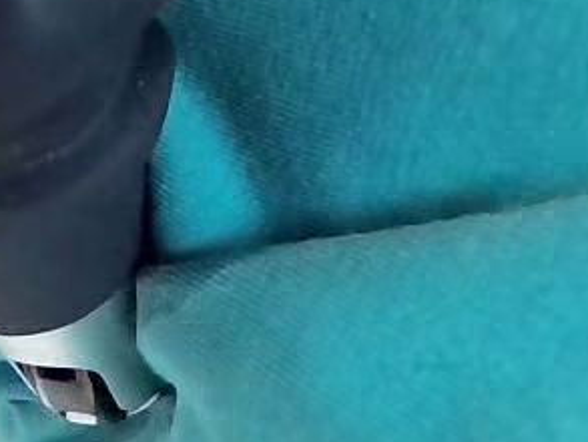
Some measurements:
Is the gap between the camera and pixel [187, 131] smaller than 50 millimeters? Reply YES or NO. NO
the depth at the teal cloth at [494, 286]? about 72 millimeters
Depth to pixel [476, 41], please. about 68 millimeters
